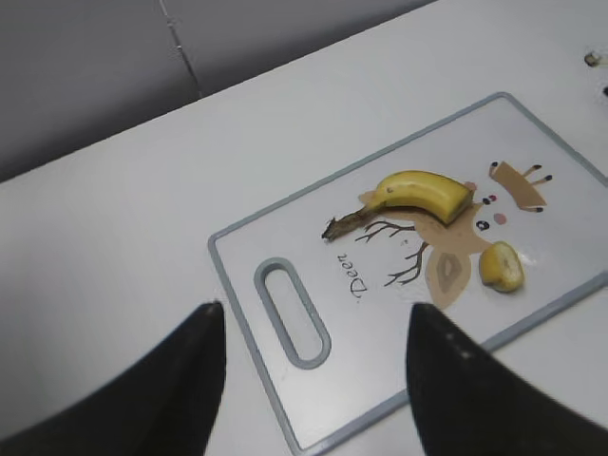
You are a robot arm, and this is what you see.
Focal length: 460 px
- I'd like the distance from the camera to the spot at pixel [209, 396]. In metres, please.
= 0.104
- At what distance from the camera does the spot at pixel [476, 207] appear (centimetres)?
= 44.7
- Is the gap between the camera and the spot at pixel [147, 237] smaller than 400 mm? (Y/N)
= N
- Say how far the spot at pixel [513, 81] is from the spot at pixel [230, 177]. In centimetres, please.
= 33.7
